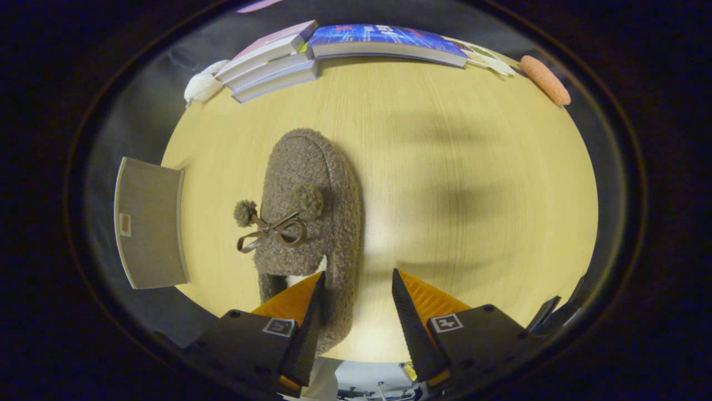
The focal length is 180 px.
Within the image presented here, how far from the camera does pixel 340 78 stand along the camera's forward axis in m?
0.215

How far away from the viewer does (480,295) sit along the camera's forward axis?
0.527 ft

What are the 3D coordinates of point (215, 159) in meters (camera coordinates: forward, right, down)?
(0.234, -0.253, -0.096)

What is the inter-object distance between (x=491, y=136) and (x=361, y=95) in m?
0.186

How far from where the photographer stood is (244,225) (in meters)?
0.127

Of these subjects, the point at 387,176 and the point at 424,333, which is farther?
the point at 387,176

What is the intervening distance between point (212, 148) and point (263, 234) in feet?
0.925

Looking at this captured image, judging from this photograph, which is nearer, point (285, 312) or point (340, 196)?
point (285, 312)

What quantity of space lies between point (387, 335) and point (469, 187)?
0.741 ft

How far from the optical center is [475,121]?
0.591 ft

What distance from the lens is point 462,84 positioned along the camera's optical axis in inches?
7.38

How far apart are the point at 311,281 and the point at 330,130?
192 millimetres

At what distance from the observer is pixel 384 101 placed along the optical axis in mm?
201

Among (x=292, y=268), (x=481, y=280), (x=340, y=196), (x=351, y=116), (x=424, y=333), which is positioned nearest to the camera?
(x=424, y=333)

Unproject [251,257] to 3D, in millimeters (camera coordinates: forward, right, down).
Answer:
(206, -146, 76)

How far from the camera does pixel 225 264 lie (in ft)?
0.696

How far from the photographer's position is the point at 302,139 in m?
0.142

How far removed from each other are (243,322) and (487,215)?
0.236 meters

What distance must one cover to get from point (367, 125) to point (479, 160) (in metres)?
0.144

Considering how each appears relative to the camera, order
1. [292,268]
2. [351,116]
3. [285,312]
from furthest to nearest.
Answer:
1. [351,116]
2. [292,268]
3. [285,312]

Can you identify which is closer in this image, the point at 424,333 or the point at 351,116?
the point at 424,333

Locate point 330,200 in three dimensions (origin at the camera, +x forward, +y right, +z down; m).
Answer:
(0.132, -0.022, -0.006)

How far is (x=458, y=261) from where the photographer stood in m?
0.170
